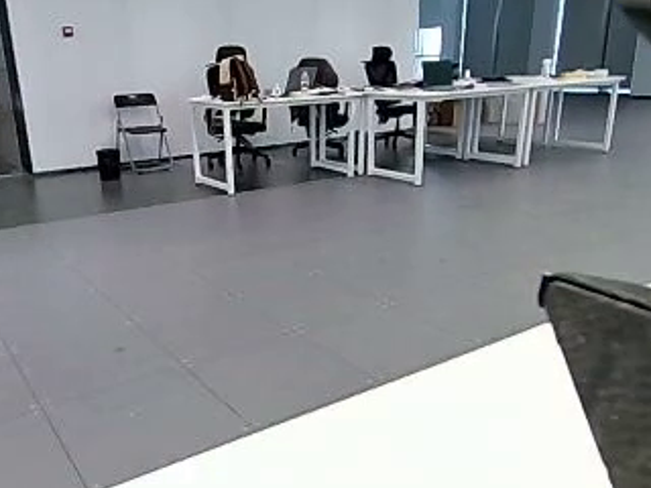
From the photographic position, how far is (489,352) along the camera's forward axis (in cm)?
67.1

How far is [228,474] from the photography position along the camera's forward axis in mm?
453

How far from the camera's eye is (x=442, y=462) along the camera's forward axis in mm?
482

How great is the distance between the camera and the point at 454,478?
0.46m

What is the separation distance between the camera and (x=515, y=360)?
2.132ft

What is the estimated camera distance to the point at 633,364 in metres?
0.08

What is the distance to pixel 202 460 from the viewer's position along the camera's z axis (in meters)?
0.47

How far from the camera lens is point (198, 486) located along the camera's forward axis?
43.8 centimetres

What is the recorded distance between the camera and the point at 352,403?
0.56 meters
